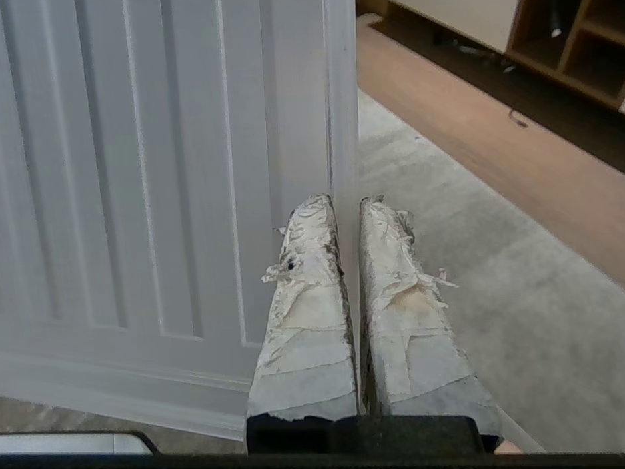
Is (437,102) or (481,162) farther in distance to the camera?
(437,102)

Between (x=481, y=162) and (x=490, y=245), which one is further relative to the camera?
(x=481, y=162)

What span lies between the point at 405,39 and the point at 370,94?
1.423 feet

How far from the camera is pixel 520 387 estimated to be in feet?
2.308

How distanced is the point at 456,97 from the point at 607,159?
0.458 m

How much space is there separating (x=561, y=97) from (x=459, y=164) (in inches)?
18.77

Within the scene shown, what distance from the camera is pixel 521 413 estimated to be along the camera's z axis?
0.674m

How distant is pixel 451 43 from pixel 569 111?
0.537 meters

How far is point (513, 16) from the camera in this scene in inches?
47.72

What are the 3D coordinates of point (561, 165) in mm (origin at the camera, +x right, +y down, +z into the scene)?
(629, -174, 1086)

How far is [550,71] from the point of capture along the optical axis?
3.808 feet

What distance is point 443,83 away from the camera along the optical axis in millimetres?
1402

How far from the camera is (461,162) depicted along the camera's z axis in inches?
43.77

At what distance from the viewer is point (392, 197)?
1025 millimetres

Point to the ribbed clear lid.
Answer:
[80,163]

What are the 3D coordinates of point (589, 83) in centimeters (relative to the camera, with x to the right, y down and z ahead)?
(70.5, -38.6, 109.5)

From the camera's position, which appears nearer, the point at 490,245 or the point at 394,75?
the point at 490,245

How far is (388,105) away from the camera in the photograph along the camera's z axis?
1324 millimetres
